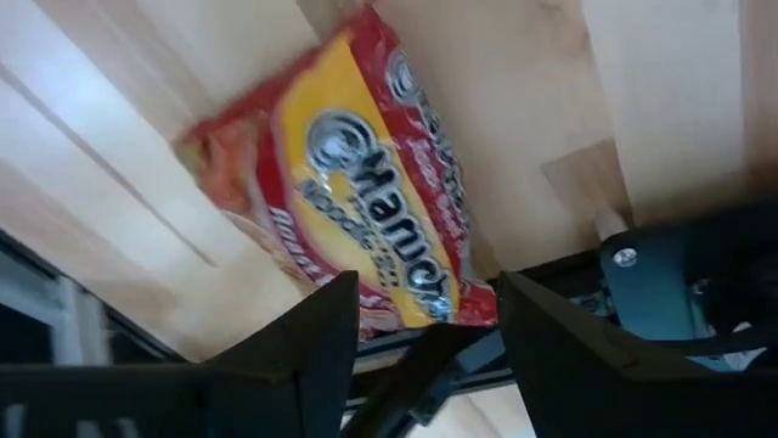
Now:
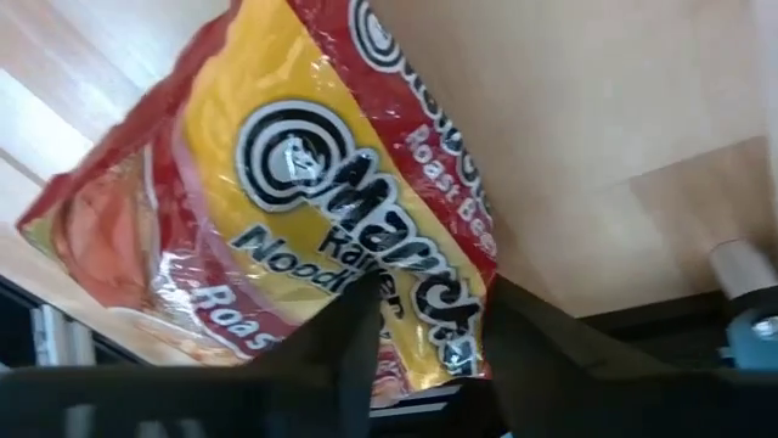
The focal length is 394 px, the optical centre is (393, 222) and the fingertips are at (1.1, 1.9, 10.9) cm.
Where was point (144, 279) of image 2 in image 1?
[245, 195]
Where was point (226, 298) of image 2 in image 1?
[288, 221]
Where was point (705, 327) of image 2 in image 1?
[588, 268]
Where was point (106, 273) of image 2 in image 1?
[224, 186]
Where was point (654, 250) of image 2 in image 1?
[560, 217]
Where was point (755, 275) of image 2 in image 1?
[615, 225]
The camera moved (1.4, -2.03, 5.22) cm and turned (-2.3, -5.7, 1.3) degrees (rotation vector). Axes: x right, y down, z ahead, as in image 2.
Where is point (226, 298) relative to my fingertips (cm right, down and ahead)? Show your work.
Match in image 1: (288, 221)
Lens distortion: small
Corrected for the turn = (288, 221) rotated by (2.3, 5.7, -1.3) degrees = (329, 207)
Parallax in x = 329 - 226 = 103 px
Pixels from centre = 329 - 393 = -64 px
Depth = (focal length × move right - pixels from centre × move ahead) / parallax = (394 × 1.4 - (-64) × 5.22) / 103 = (551.6 - (-334.08)) / 103 = 885.68 / 103 = 8.6 cm
Right of the camera = (x - centre x) × depth / focal length = (226 - 393) × 8.6 / 394 = -3.6 cm
Down from the camera = (y - centre y) × depth / focal length = (298 - 222) × 8.6 / 394 = 1.7 cm
Offset = (right, down, depth) - fingertips = (-3.6, 1.7, 8.6) - (1.1, 1.9, 10.9) = (-4.7, -0.2, -2.3) cm
Between the fingers? maybe
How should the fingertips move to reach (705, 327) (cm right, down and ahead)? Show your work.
Match in image 1: (588, 268)
Lens distortion: small
Corrected for the turn = (588, 268) rotated by (2.3, 5.7, -1.3) degrees = (640, 249)
Parallax in y = 249 - 327 = -78 px
Pixels from centre = 249 - 222 = 27 px
Depth = (focal length × move down - pixels from centre × move ahead) / parallax = (394 × (-2.03) - 27 × 5.22) / (-78) = (-799.82 - 140.94) / (-78) = -940.76 / (-78) = 12.1 cm
Right of the camera = (x - centre x) × depth / focal length = (705 - 393) × 12.1 / 394 = 9.6 cm
Down from the camera = (y - centre y) × depth / focal length = (327 - 222) × 12.1 / 394 = 3.2 cm
Offset = (right, down, depth) - fingertips = (9.6, 3.2, 12.1) - (1.1, 1.9, 10.9) = (8.5, 1.3, 1.2) cm
Between the fingers? no
